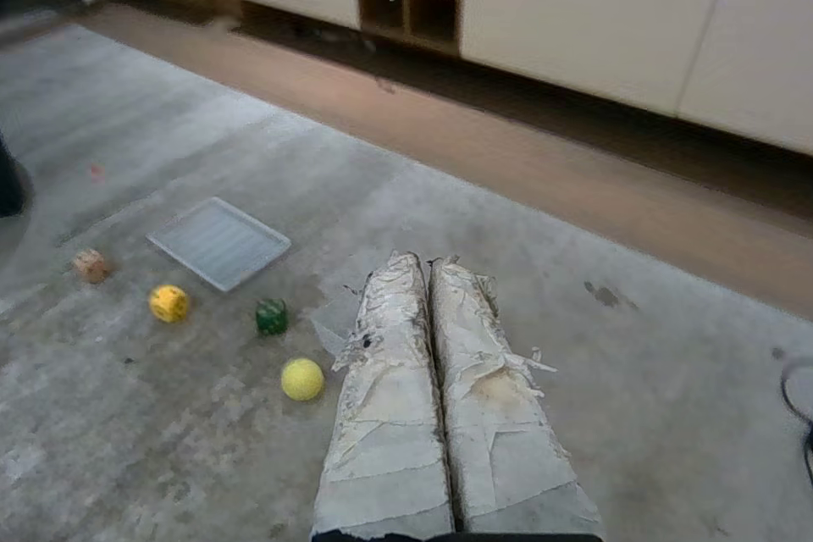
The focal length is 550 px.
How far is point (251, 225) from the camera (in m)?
1.18
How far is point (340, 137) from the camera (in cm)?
144.1
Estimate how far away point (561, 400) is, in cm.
85.3
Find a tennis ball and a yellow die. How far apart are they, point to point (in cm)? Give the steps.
Tennis ball: at (302, 375), depth ≈ 83.5 cm
Yellow die: at (167, 295), depth ≈ 97.4 cm
Offset in the image plane ≈ 28.8 cm
Depth offset = 97.4 − 83.5 = 13.9 cm
Straight-line distance = √(offset in the image plane² + depth offset²) = √(28.8² + 13.9²) = 32.0 cm
